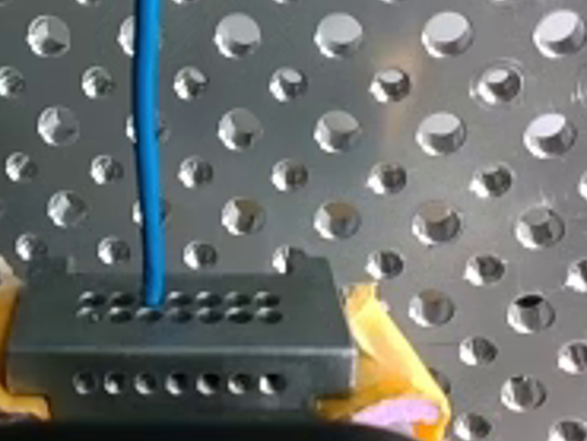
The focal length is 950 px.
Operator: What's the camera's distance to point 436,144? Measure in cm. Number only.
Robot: 19.8
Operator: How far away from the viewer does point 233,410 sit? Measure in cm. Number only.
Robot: 11.4
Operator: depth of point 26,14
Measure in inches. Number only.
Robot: 7.6
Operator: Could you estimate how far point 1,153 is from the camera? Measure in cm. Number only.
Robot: 20.7
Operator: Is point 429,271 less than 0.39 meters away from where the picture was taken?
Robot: yep
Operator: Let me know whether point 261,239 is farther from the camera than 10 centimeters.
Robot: yep
